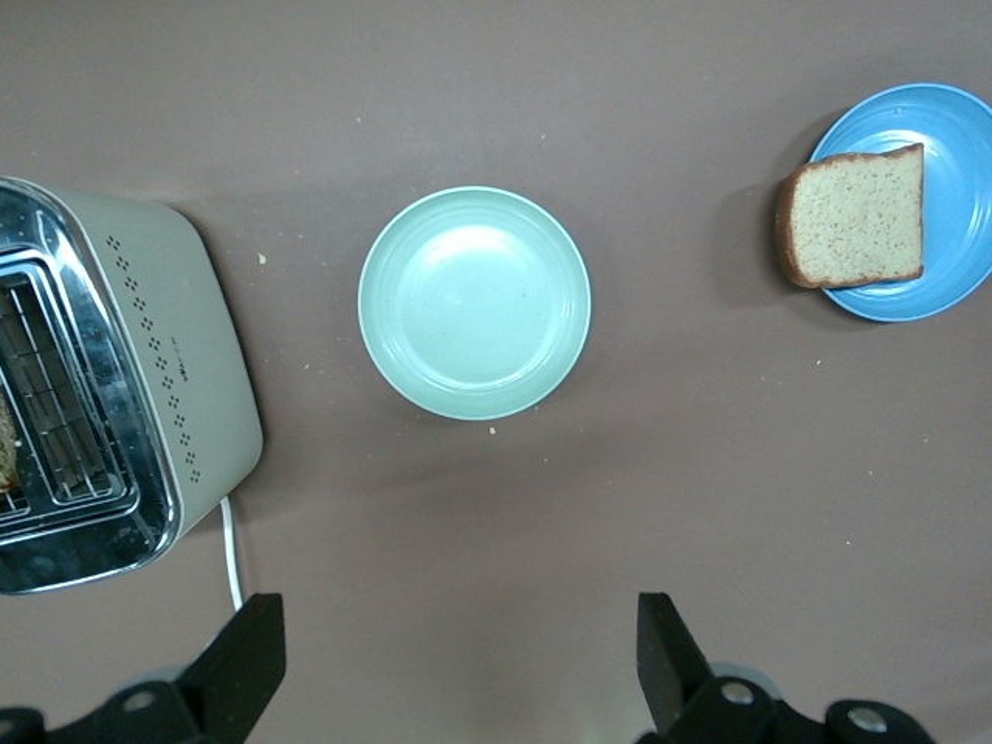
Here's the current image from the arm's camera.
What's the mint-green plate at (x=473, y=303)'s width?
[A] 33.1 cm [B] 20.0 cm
B
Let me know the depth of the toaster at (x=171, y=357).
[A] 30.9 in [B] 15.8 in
B
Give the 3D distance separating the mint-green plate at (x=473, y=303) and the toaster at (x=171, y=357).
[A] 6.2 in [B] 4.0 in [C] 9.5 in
C
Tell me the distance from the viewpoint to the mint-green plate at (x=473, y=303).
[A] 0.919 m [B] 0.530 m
B
